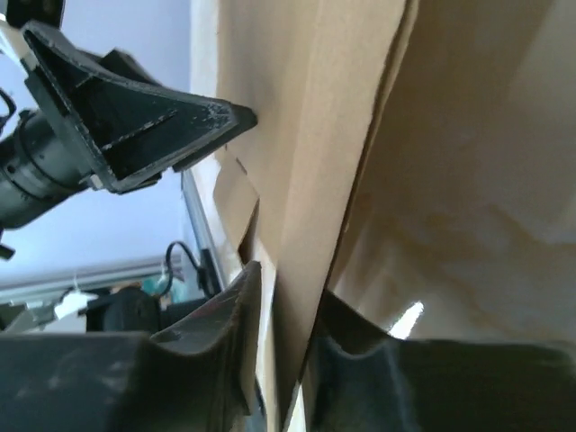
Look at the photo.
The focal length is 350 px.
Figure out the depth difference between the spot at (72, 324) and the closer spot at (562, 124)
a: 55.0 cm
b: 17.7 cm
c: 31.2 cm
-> c
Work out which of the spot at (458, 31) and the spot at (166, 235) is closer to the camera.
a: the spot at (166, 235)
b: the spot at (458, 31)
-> b
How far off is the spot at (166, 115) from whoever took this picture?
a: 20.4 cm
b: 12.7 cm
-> a
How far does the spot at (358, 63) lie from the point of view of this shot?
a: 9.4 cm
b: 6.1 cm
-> a
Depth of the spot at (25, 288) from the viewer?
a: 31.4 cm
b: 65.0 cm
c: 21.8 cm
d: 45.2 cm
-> b
